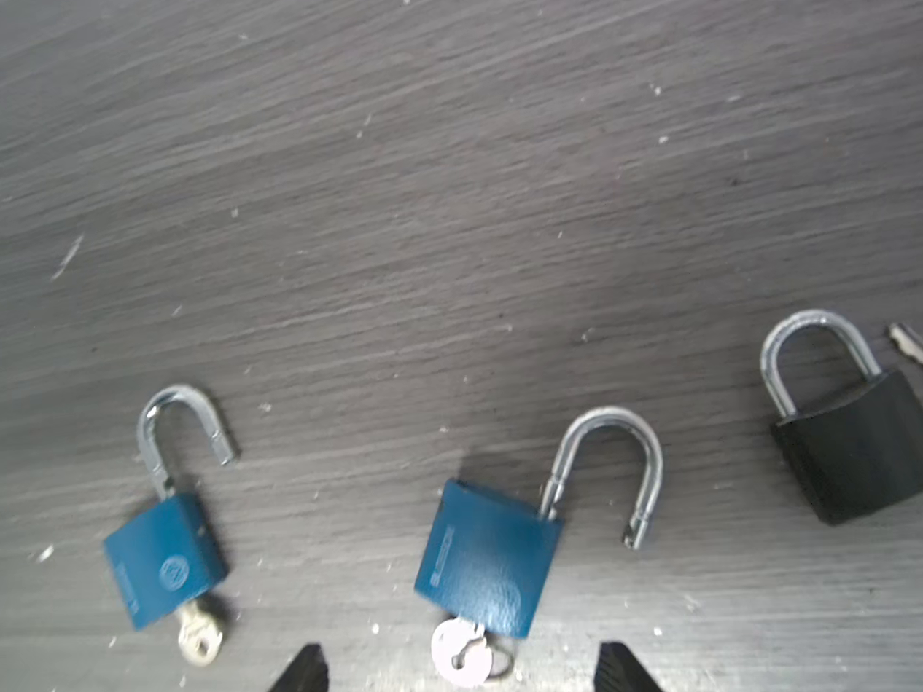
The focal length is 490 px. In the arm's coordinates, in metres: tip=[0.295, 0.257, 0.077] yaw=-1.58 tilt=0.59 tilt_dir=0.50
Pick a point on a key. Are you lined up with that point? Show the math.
Key: at (461, 658)
Spot straight below the gripper: (514, 580)
Gap right in the picture ≈ -0.019 m
Gap up in the picture ≈ -0.026 m
Picture right, in the arm's axes = (cos(yaw), sin(yaw)) = (cos(-1.58), sin(-1.58)) = (-0.009, -1.000)
Picture up, in the arm's axes = (-sin(yaw), cos(yaw)) = (1.000, -0.009)
Move = gap right × picture right + gap up × picture up = -0.019 × (-0.009, -1.000) + (-0.026) × (1.000, -0.009) = (-0.026, 0.019) m
Target = tip + move = (0.295, 0.257) + (-0.026, 0.019) = (0.269, 0.276) m
Distance to move = √((-0.026)² + 0.019²) = 0.032 m
Lined up (within 0.02 m)? 0.032 ≥ 0.02, so no
